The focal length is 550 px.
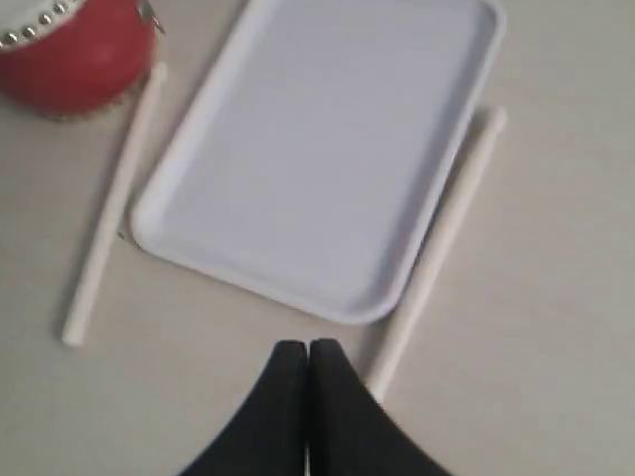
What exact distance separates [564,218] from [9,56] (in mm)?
364

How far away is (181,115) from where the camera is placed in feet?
1.380

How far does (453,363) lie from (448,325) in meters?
0.022

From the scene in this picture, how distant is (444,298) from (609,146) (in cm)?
14.2

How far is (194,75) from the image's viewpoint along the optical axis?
17.08 inches

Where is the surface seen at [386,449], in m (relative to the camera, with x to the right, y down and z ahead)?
(0.009, 0.029, 0.077)

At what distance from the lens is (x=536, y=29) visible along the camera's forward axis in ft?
1.293

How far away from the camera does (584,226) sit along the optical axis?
0.337 meters

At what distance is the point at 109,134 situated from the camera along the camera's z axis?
428 millimetres

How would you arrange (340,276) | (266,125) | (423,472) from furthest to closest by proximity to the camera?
(266,125)
(340,276)
(423,472)

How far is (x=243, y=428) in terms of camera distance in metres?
0.082

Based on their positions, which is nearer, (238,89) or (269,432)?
(269,432)

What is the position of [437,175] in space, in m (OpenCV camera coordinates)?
(0.078, -0.041, 0.363)

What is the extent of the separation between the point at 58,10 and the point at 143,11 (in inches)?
2.79

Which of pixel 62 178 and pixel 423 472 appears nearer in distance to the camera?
pixel 423 472

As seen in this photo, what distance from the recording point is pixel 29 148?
0.437 m

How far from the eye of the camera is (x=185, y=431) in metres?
0.335

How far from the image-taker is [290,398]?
91 mm

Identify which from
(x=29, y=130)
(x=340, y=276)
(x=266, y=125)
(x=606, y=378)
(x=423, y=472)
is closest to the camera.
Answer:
(x=423, y=472)

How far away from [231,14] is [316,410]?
16.54 inches

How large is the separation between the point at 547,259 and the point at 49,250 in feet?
1.099

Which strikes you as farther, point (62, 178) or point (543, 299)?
point (62, 178)

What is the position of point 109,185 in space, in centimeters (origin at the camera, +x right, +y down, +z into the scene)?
(-15.4, -3.9, 41.1)
